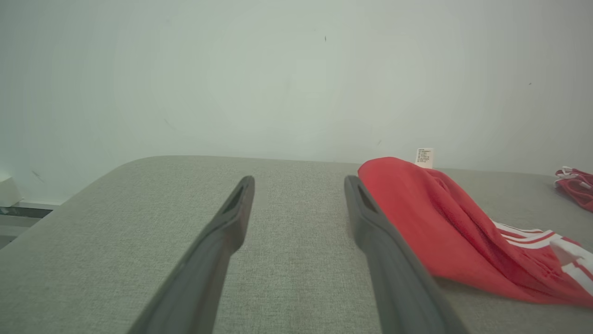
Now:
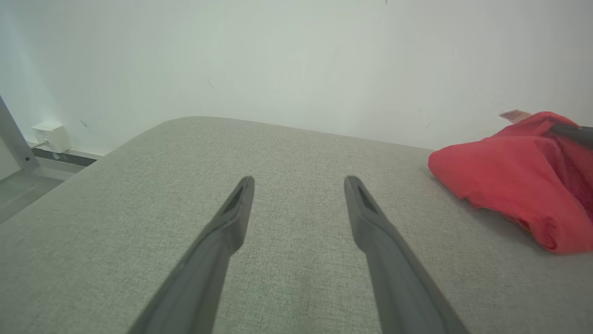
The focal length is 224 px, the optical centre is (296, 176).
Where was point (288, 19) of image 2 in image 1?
[236, 60]
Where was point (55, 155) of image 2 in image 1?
[4, 209]
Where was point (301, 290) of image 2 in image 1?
[254, 320]
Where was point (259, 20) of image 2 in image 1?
[209, 62]
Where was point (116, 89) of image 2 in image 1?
[68, 135]
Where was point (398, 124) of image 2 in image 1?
[350, 144]
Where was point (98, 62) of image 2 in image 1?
[48, 111]
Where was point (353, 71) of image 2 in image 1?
[303, 101]
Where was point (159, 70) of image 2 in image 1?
[113, 113]
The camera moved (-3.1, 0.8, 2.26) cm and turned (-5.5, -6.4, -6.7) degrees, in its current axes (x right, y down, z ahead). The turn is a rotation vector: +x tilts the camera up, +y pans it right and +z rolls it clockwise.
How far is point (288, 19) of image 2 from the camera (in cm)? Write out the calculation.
Match in image 1: (236, 60)
Lens distortion: small
Without the rotation = (236, 60) rotated by (5.5, 6.4, 6.7) degrees = (275, 29)
Shift in x = 275 - 288 = -13 px
Pixels from centre = 275 - 296 = -21 px
Depth = (focal length × move right - pixels from centre × move ahead) / shift = (224 × (-3.1) - (-21) × 2.26) / (-13) = (-694.4 - (-47.46)) / (-13) = -646.94 / (-13) = 49.8 cm
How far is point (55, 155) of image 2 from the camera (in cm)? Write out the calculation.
Match in image 1: (4, 209)
Lens distortion: too large to triangulate
Estimated depth ≈ 73.7 cm
